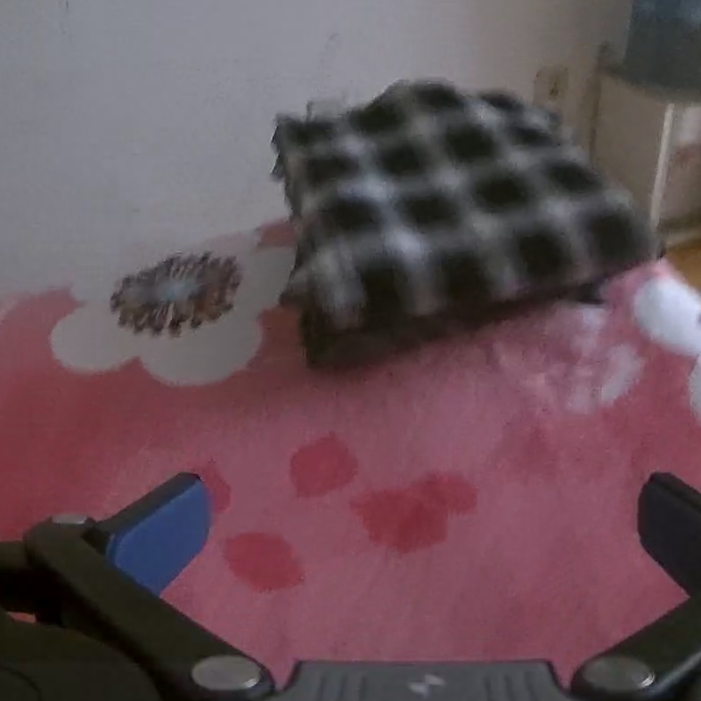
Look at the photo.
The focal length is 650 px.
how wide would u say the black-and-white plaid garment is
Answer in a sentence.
I'd put it at 253 mm.

